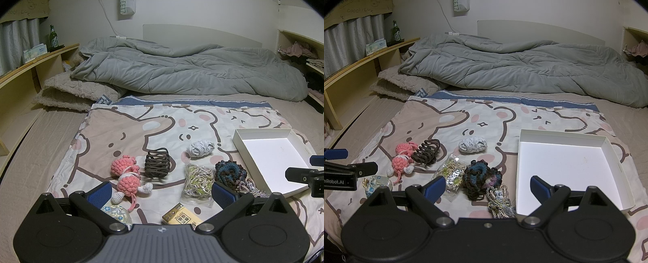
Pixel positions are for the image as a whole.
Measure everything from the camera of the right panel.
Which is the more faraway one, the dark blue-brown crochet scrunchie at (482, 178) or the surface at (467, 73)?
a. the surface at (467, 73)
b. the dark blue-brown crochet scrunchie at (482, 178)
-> a.
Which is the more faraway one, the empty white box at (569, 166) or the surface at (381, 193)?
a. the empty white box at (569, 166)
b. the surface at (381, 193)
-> a.
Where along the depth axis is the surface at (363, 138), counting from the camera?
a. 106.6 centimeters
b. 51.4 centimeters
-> b.
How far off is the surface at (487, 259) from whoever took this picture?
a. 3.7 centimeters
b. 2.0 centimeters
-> a.
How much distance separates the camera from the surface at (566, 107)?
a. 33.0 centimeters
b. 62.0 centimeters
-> b.
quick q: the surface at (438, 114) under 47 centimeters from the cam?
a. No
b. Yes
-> a.
